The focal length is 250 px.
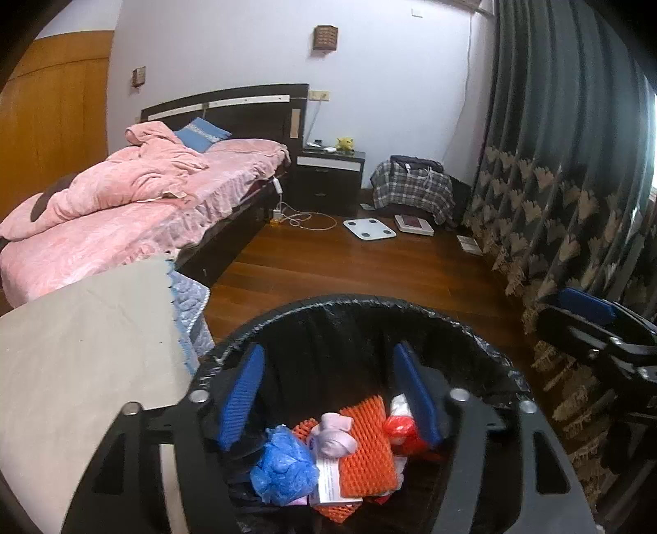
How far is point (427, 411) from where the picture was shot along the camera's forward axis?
0.075m

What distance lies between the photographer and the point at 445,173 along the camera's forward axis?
68.22 inches

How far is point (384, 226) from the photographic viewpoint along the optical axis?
175.2 cm

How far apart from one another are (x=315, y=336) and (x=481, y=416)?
0.250 metres

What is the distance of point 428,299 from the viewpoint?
1.156m

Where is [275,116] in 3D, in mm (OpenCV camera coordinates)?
(-439, -1361, 1734)

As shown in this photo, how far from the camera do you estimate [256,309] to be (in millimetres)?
1018

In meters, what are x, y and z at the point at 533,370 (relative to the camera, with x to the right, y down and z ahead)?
(0.903, 0.397, 0.782)

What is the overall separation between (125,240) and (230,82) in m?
1.972

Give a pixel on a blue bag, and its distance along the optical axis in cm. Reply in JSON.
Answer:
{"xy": [283, 464], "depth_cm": 22.0}

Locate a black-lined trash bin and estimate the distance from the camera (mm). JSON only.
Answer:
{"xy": [353, 304], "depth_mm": 313}

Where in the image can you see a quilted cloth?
[82, 353]

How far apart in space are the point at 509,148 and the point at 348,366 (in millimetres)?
1697

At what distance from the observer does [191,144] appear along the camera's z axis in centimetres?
156.5

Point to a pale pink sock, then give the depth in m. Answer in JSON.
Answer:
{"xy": [335, 436], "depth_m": 0.255}

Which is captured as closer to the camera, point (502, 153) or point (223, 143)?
point (502, 153)

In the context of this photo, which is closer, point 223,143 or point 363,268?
point 363,268

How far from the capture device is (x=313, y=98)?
1665mm

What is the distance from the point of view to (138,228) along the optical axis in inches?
24.64

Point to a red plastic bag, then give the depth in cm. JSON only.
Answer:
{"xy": [400, 431], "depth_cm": 24.2}

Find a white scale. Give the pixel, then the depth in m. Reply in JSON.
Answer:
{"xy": [368, 228], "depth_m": 1.702}

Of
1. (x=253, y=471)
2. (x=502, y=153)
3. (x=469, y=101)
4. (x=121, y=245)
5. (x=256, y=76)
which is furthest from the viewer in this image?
(x=256, y=76)

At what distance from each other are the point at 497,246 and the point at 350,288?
1.018 meters
